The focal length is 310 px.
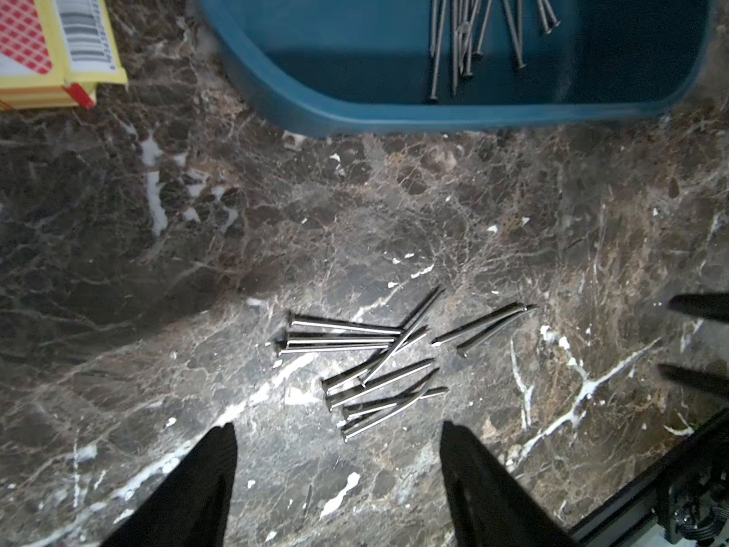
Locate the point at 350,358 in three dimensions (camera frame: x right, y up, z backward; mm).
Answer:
(-9, -45, -177)

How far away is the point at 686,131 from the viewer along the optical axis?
0.285m

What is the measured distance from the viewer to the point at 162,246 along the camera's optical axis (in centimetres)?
13.1

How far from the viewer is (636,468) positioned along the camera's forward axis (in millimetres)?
314

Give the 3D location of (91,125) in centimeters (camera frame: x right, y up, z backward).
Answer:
(-11.2, 5.7, -11.5)

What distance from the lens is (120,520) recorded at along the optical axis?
137mm

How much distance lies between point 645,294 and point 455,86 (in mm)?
250

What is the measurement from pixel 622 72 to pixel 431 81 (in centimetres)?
11.2

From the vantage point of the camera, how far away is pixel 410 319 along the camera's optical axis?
7.52 inches

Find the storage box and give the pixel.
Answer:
(430,114)

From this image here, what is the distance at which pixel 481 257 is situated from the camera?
8.18 inches

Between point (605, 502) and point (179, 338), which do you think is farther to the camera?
point (605, 502)

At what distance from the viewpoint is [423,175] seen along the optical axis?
18.2 centimetres

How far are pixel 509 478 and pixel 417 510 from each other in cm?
17.1

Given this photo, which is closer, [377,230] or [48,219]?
[48,219]

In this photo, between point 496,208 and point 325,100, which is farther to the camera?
point 496,208

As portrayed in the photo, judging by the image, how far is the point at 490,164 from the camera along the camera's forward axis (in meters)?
0.202

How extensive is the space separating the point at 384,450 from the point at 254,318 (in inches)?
4.47
